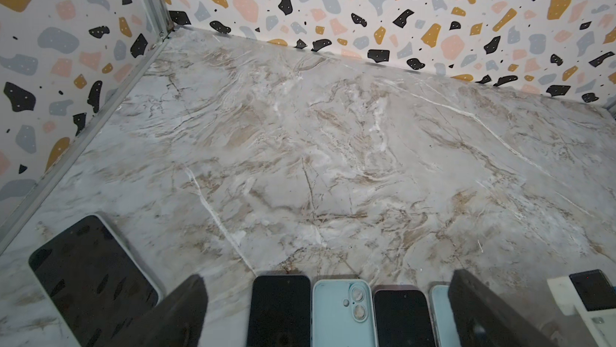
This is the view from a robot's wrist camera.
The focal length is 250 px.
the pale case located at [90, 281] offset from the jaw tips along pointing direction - 5.1 inches
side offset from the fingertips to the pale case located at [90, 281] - Left: 10.4 inches
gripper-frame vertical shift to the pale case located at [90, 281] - Down: 6.5 inches
